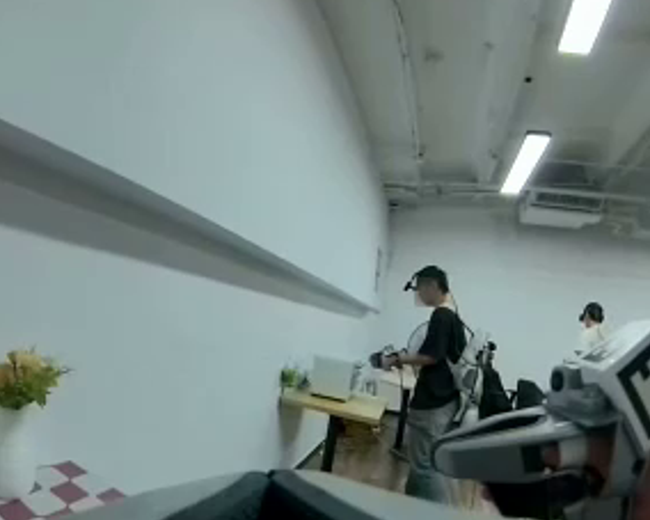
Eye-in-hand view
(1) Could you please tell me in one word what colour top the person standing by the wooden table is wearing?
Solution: Black
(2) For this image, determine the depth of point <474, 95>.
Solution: 9.9 ft
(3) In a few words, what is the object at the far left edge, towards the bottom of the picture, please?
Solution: A white vase of flowers
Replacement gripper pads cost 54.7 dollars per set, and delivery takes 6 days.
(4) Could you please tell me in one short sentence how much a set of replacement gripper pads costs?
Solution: A set of replacement gripper pads costs 54.7 dollars.
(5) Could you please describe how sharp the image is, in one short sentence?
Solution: The image is somewhat blurry and low in detail.
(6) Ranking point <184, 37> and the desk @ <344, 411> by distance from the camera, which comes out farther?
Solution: The desk @ <344, 411>
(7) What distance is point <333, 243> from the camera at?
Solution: 7.8 ft
